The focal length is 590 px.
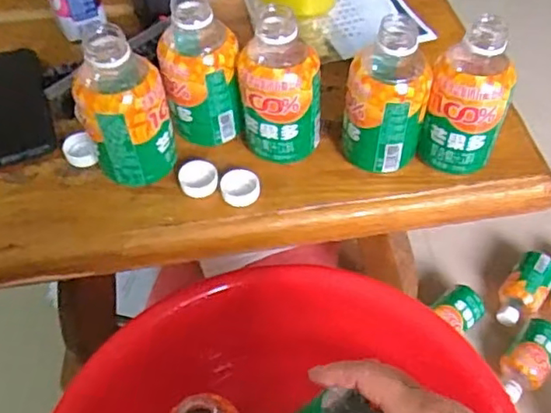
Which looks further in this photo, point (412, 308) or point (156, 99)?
point (412, 308)

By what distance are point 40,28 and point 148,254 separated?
1.110 feet

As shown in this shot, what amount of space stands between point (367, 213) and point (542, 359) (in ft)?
1.652

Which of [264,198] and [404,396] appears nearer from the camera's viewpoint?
[404,396]

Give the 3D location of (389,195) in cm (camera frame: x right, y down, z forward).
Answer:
(10.0, -1.0, 51.5)

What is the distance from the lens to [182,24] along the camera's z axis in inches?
18.45

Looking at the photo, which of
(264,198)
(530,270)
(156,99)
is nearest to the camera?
(156,99)

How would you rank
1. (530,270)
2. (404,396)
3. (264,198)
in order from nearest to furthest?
(404,396)
(264,198)
(530,270)

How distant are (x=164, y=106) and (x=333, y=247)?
46.9 centimetres

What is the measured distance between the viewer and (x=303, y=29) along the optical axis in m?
0.666

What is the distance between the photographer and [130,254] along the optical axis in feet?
1.629

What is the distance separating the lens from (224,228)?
1.648ft

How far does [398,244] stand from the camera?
709mm

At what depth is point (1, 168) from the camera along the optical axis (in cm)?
53.5

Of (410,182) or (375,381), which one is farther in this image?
(410,182)

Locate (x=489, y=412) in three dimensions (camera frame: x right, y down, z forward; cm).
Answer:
(17.3, 16.7, 46.9)

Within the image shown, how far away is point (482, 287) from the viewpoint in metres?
0.982

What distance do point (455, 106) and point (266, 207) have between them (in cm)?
17.6

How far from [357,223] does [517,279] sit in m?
0.543

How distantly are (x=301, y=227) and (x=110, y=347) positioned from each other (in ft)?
0.613

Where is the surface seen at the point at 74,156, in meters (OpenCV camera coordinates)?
(-0.174, -0.044, 0.529)

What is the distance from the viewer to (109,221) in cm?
50.4

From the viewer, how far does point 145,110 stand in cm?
45.8
